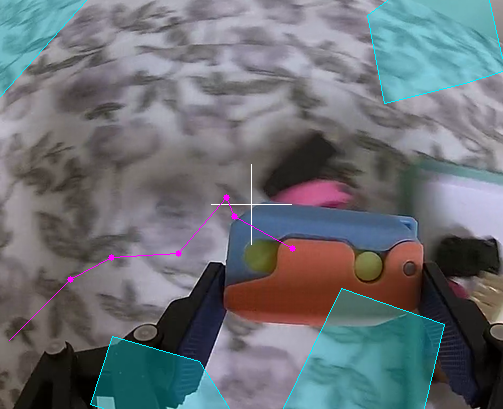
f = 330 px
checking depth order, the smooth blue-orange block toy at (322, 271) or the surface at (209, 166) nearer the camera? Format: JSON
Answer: {"result": "smooth blue-orange block toy at (322, 271)"}
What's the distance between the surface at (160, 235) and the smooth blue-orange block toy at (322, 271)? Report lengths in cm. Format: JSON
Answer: {"result_cm": 16.1}
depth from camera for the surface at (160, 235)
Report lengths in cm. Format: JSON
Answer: {"result_cm": 23.6}
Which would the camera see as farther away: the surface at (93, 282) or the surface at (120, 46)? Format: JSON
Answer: {"result": "surface at (120, 46)"}
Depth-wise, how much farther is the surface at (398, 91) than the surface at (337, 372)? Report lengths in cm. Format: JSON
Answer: {"result_cm": 8.7}
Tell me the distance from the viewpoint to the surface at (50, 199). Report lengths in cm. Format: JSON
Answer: {"result_cm": 23.6}
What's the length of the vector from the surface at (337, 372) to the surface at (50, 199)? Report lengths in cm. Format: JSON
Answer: {"result_cm": 25.9}
